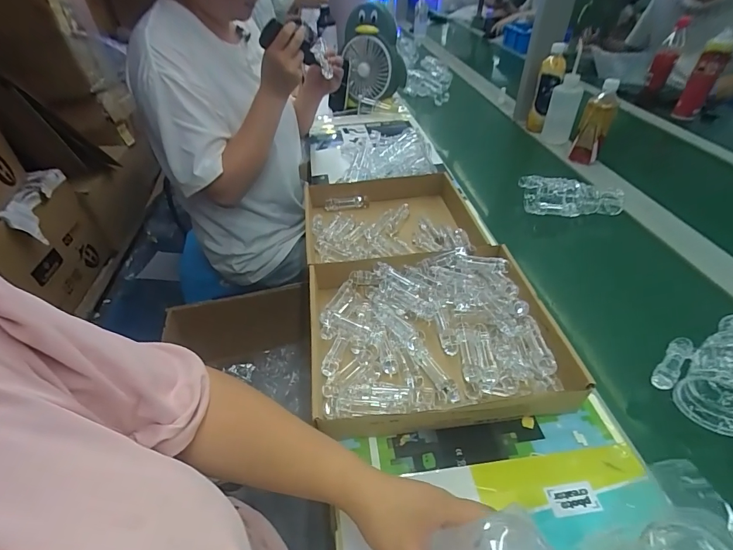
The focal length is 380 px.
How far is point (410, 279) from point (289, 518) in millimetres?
360

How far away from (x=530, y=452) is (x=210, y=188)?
0.704m

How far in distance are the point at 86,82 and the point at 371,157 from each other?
1.726 metres

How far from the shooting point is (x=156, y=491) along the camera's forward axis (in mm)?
222

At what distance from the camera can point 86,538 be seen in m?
0.174

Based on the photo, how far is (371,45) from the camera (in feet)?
3.778

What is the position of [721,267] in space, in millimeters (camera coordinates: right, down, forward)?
(629, -12, 690)

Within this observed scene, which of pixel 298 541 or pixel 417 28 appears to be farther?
pixel 417 28

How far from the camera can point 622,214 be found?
76.8 cm

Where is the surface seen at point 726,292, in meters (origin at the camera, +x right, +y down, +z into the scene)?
(0.615, 0.032, 0.664)

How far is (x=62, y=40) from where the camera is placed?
1.640m

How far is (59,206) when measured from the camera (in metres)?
1.530

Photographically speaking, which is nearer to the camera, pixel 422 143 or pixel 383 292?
pixel 383 292

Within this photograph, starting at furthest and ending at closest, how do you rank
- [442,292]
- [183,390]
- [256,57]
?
[256,57] > [442,292] > [183,390]

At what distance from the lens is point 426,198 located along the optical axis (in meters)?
0.828

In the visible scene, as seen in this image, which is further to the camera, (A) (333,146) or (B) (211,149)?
(A) (333,146)

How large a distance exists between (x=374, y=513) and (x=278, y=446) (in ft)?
0.332

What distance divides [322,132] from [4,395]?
1.093 meters

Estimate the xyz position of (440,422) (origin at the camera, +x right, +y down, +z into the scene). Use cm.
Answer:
(8.4, 16.9, 43.2)

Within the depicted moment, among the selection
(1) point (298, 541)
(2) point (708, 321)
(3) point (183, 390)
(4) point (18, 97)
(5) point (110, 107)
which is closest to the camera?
(3) point (183, 390)

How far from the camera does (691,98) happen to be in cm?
112.1

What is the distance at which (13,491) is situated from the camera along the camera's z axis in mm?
169

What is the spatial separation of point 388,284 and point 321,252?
0.171 meters
